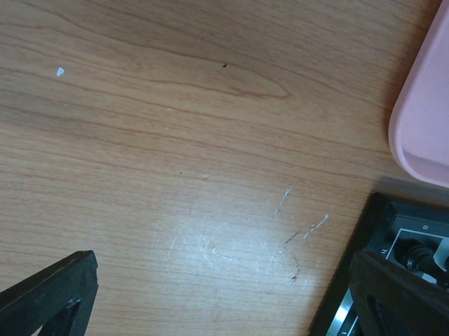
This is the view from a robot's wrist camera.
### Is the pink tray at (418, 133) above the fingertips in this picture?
yes

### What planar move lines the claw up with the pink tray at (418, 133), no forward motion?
11.2 cm to the right / 2.5 cm up

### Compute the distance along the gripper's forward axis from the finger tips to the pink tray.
7.9 cm

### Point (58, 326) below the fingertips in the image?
yes

